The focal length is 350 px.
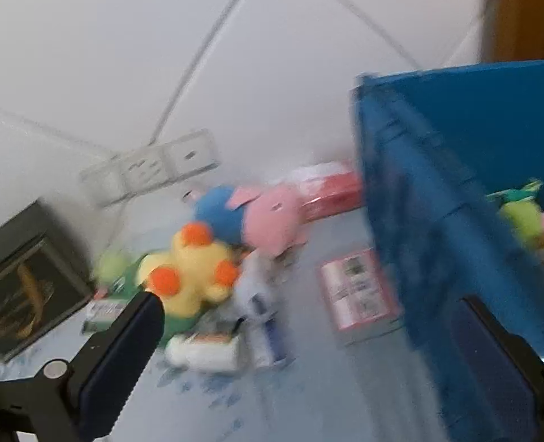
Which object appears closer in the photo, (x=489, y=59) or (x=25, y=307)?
(x=25, y=307)

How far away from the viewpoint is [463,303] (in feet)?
0.314

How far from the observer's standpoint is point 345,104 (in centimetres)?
61.4

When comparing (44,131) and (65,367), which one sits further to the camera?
(44,131)

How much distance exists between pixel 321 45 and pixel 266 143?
0.203m

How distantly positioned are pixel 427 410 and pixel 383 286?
17.7 cm

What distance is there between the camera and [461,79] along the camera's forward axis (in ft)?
1.124

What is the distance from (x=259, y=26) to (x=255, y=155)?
23.6 cm

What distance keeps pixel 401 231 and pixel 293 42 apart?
37.5 centimetres

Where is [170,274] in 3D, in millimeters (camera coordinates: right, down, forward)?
(-142, 75, 469)

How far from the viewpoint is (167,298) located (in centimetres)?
46.2

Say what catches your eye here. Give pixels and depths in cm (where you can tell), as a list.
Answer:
- blue crate (424, 209): 22.8 cm
- pink card (357, 289): 44.6 cm
- dark box (12, 294)
- socket strip (153, 170): 58.9 cm
- white bottle (204, 351): 43.8 cm

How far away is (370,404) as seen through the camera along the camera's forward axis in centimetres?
38.1

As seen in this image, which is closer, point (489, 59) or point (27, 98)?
point (27, 98)

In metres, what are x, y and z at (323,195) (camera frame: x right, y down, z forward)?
(0.087, -0.043, 0.583)

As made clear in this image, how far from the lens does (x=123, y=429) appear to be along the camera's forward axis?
15.88 inches

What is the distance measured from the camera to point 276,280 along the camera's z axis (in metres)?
0.546

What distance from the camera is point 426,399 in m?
0.365
